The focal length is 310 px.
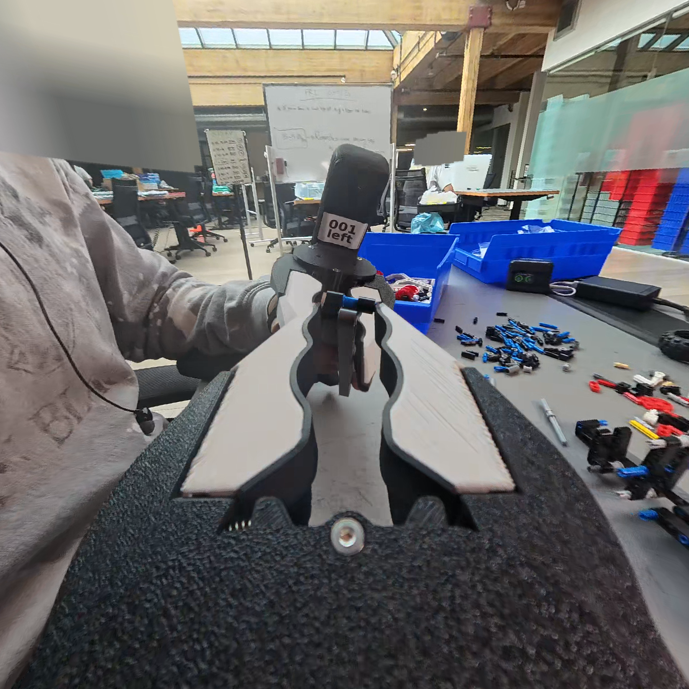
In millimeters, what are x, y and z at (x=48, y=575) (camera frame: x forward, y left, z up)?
(170, 157, -122)

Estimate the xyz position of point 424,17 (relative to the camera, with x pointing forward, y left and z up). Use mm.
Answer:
(4097, -1107, 4479)

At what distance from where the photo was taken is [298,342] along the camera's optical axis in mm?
107

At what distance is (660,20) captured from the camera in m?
3.250

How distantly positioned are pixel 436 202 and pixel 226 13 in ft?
12.445

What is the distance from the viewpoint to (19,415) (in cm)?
18.0

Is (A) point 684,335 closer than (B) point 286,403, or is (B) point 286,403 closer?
(B) point 286,403

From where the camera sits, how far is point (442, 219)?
3.093m

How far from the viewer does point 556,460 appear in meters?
0.068

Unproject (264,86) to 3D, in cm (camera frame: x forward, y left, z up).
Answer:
(204.9, 53.1, 173.6)

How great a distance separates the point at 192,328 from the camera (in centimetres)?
37.5

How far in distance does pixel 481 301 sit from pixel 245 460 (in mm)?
578

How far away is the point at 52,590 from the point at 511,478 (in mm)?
238

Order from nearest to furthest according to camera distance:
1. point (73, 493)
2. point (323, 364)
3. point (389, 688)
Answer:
1. point (389, 688)
2. point (73, 493)
3. point (323, 364)

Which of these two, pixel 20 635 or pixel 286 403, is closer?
pixel 286 403

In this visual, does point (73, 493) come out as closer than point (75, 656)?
No

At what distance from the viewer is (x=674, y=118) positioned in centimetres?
328.0

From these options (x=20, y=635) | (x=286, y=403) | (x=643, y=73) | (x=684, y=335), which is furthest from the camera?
(x=643, y=73)

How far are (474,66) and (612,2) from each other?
1608mm

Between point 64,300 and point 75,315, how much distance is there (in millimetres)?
12

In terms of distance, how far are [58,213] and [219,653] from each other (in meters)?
0.332

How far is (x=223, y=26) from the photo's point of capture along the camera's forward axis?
3969 millimetres

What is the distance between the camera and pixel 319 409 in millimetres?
316
